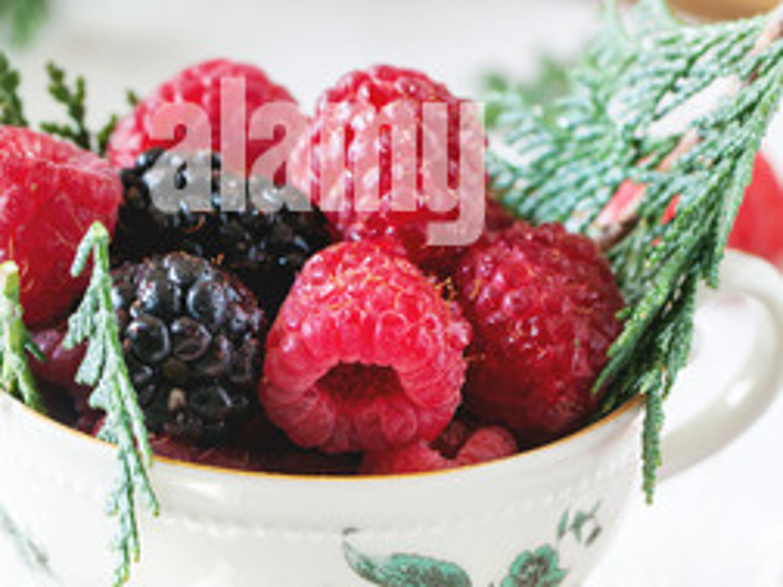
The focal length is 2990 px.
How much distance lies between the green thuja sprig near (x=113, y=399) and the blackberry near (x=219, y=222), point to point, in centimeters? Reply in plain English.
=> My estimate is 3.0 cm.
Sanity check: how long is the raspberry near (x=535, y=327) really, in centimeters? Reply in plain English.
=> close to 2.6 cm
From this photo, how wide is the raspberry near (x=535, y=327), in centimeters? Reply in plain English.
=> I'd say 1.7 cm.
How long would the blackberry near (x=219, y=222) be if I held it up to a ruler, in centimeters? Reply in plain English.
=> Roughly 2.4 cm.
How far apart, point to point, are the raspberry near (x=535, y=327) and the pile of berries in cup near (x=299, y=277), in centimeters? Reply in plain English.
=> Around 2.8 cm.
